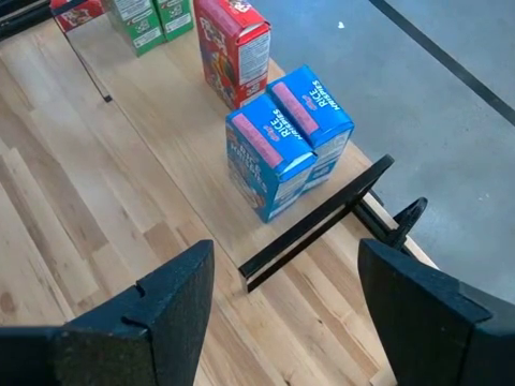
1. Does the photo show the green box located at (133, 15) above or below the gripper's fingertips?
In the photo, the green box located at (133, 15) is above the gripper's fingertips.
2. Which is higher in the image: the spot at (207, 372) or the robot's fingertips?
In the image, the robot's fingertips appear higher than the spot at (207, 372).
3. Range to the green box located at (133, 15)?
It's 39.6 centimeters away.
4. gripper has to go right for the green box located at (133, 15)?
no
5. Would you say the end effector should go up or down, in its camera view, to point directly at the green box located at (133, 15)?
The gripper should go up.
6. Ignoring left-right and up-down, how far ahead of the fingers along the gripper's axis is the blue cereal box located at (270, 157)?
Close to 16.2 centimeters.
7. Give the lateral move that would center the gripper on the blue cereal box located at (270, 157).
About 0.1 centimeters left, I think.
